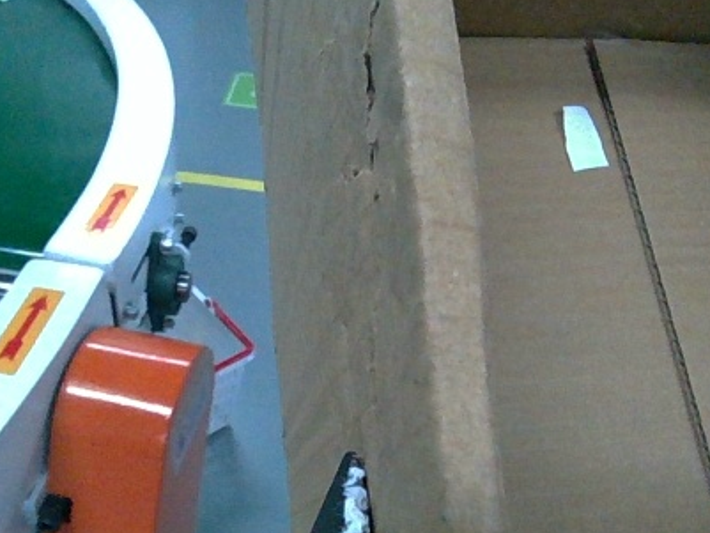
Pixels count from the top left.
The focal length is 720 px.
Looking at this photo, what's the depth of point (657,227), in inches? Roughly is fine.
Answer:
12
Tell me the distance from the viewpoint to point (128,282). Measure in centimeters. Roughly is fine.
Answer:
61
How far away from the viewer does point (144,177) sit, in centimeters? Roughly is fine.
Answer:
67
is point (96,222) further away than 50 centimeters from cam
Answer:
yes
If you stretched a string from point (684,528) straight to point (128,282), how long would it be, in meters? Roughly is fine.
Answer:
0.48
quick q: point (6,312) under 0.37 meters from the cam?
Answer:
no
